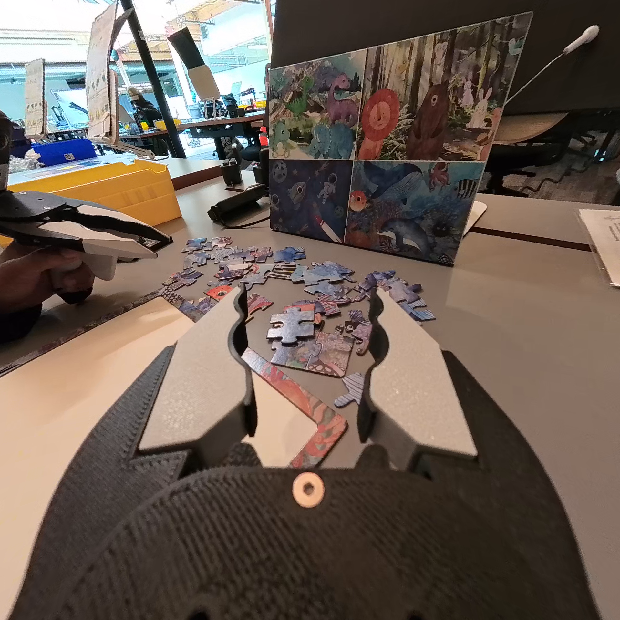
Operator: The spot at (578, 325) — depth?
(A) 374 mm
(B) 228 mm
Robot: (B)
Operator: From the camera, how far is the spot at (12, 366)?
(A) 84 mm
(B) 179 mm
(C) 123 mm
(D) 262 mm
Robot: (D)
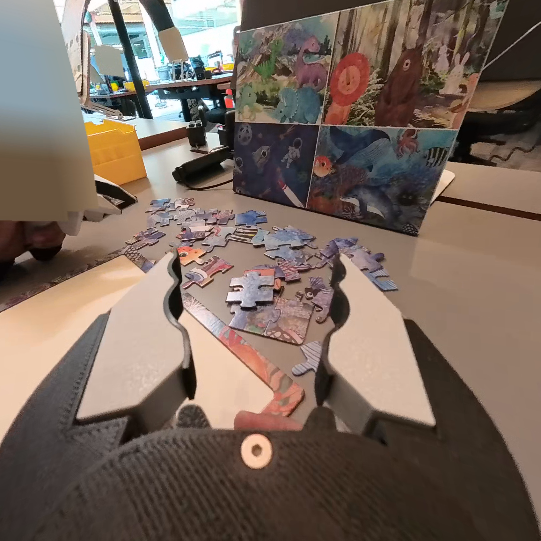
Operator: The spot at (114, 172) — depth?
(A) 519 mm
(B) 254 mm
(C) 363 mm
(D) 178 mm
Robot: (A)
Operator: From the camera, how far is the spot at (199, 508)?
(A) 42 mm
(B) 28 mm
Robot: (A)
